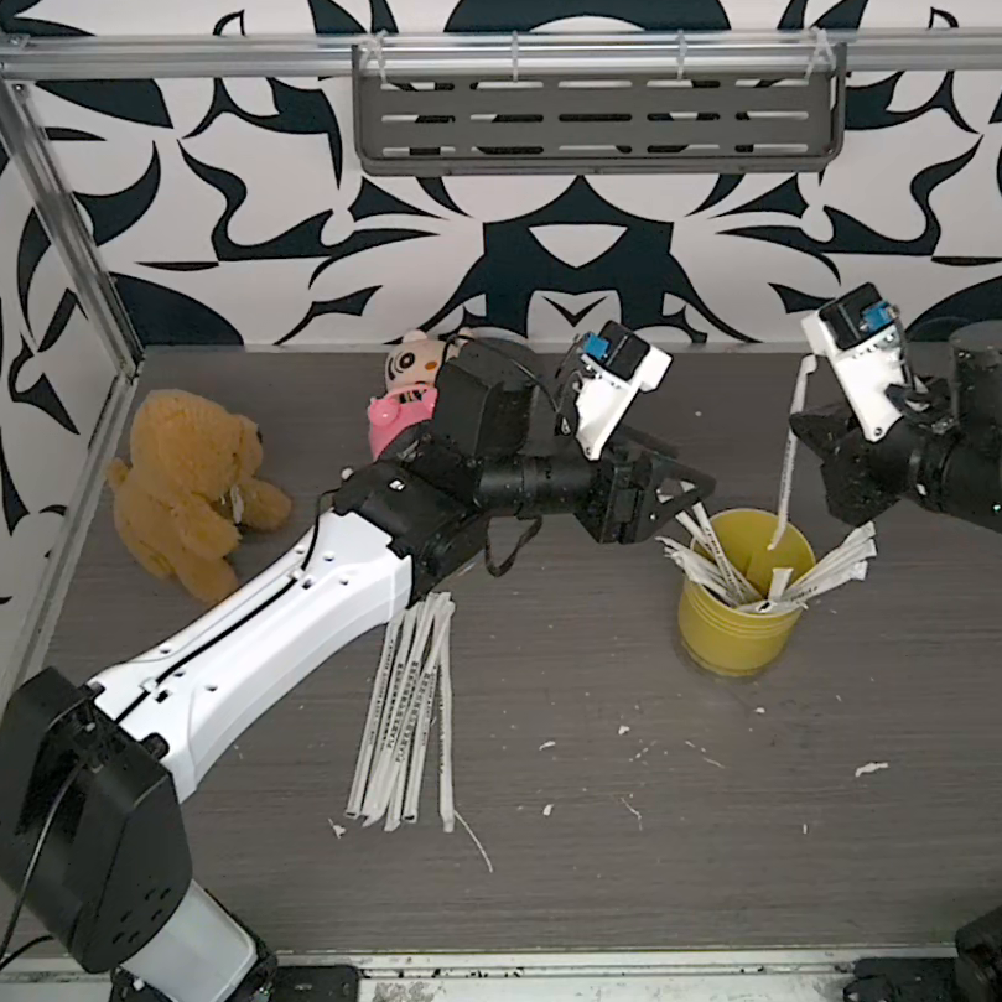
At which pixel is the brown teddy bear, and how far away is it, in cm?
(187, 486), 88.5 cm
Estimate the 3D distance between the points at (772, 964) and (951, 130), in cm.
86.3
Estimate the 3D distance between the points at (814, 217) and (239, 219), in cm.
68.7
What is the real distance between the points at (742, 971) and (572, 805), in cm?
19.5
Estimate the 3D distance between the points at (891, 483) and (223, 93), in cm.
79.1
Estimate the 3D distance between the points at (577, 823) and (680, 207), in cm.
69.1
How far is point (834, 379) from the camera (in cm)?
60.1
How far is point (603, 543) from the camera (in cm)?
66.3
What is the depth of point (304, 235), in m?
1.13
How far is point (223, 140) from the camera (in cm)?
103.2
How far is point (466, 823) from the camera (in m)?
0.86
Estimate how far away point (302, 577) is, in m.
0.52
